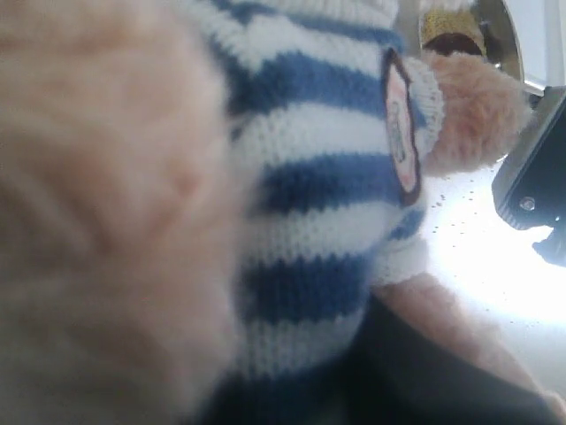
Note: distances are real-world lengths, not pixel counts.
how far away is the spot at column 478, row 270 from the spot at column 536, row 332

Approx. 12.9 cm.

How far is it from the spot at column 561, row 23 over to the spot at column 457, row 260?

Approx. 43.1 cm.

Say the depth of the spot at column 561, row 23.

Approx. 60.4 cm.

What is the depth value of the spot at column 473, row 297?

Approx. 39.8 cm.

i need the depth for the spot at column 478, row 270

Approx. 40.7 cm.

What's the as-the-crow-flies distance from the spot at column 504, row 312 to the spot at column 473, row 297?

Approx. 5.8 cm.

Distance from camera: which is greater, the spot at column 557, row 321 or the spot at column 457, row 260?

The spot at column 557, row 321.

